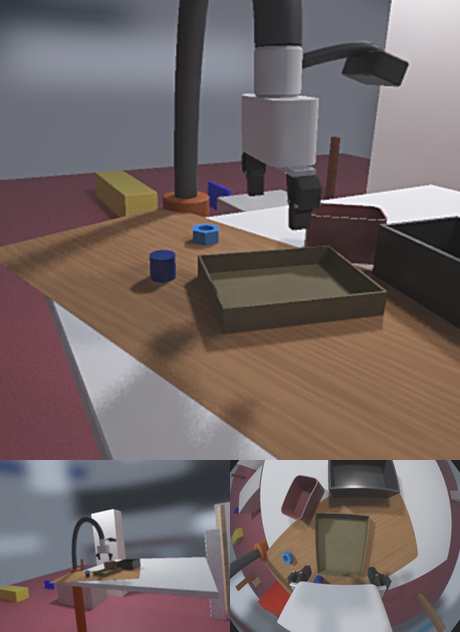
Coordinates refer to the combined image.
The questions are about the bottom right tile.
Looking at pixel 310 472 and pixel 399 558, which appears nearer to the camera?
pixel 310 472

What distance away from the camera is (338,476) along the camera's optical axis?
0.18 m

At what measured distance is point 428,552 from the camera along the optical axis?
24.8cm

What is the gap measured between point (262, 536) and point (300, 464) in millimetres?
1641

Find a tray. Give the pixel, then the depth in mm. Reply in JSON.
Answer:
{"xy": [340, 543], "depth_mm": 241}

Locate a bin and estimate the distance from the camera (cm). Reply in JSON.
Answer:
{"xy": [301, 498], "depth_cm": 20.1}

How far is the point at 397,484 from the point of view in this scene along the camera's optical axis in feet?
0.43

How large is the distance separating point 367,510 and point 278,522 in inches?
11.54

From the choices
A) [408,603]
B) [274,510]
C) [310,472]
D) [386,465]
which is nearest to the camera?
[386,465]

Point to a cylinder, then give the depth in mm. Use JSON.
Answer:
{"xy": [318, 579], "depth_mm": 257}

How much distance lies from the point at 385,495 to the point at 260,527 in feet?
6.18

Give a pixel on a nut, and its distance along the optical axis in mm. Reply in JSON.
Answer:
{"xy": [285, 558], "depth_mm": 255}

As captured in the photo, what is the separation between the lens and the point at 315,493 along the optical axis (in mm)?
160

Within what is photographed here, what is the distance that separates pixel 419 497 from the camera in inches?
7.38

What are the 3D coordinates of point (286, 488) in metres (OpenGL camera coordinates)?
(-0.197, 0.193, -0.191)

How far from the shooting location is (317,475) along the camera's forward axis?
183mm

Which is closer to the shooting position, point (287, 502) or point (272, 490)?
point (287, 502)

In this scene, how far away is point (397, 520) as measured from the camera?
0.22 metres

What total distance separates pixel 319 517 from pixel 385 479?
22.3cm

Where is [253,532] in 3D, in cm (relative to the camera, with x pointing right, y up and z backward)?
(-192.8, 27.7, -101.9)

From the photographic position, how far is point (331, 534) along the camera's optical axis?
0.23 metres
